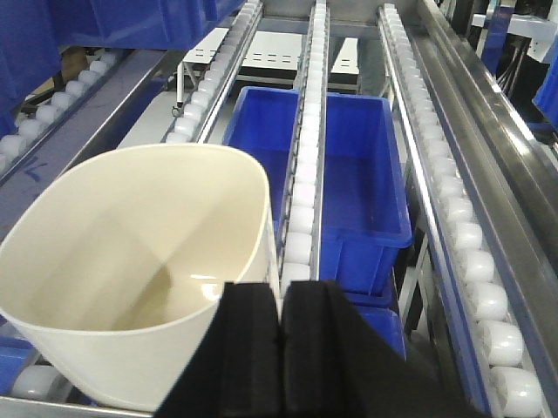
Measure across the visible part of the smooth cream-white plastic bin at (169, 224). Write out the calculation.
Actual size ~ 14.7 cm
Endpoints: (46, 357), (239, 151)
Apparent size = sqrt((239 - 46)**2 + (357 - 151)**2) = 282 px
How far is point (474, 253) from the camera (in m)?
0.376
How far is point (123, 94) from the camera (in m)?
0.522
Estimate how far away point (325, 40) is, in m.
0.758
